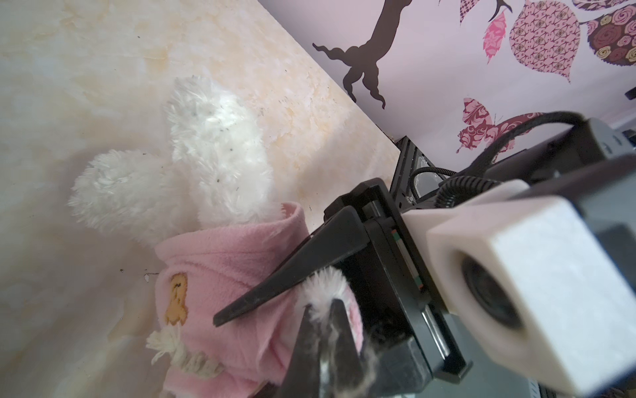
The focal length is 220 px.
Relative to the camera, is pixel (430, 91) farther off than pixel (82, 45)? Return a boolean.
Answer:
true
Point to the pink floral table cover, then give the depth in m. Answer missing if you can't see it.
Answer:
missing
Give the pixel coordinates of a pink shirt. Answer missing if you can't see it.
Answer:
(221, 262)
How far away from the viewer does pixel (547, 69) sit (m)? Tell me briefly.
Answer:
Depth: 0.449 m.
